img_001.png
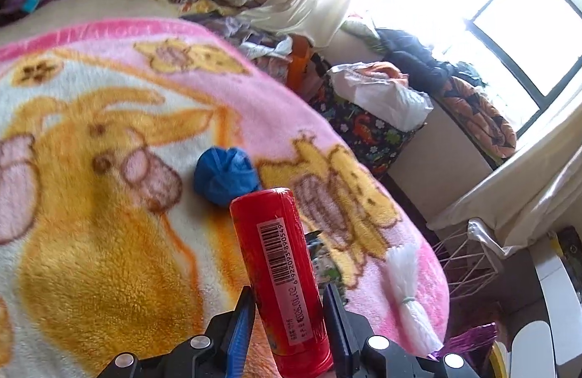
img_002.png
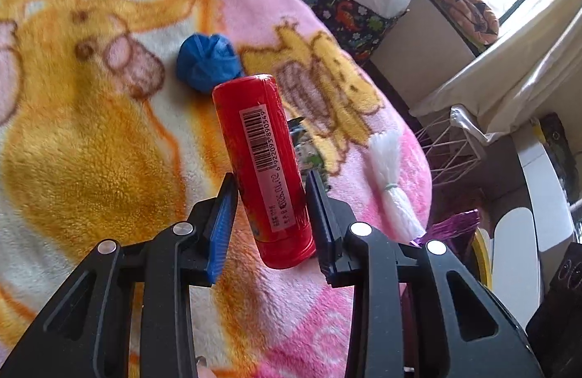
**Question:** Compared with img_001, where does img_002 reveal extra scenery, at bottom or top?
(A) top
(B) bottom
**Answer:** B

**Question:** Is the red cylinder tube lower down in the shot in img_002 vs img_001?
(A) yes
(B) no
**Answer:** B

